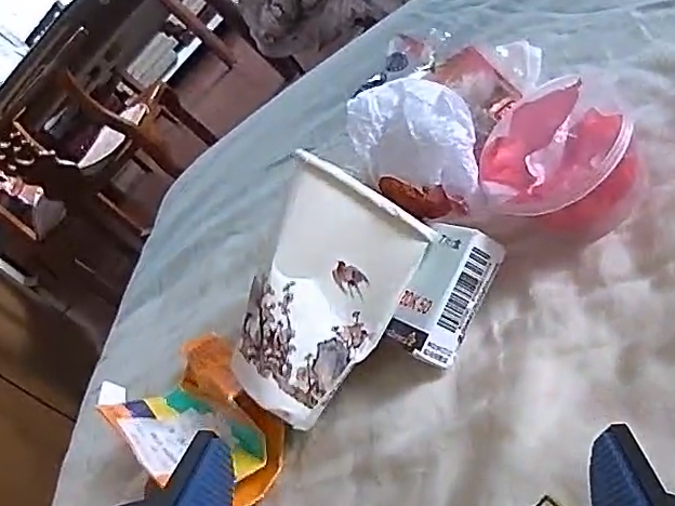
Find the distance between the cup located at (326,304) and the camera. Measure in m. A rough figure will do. 0.22 m
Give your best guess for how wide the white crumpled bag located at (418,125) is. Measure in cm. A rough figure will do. 4 cm
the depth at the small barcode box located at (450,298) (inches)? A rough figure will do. 8 in
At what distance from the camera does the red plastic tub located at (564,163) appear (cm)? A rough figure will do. 21 cm
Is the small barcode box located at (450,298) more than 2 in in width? no
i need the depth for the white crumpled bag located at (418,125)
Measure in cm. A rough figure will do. 22 cm
